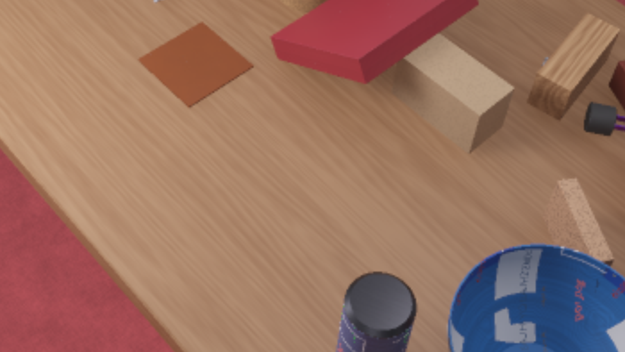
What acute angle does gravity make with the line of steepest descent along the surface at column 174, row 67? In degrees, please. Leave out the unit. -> 90
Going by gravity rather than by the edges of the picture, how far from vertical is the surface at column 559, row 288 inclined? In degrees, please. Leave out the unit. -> 31
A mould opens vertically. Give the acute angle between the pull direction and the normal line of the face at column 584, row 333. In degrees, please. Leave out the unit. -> 47
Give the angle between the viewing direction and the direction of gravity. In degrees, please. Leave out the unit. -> 36
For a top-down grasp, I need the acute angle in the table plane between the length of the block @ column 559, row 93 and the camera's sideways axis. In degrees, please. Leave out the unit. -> 53
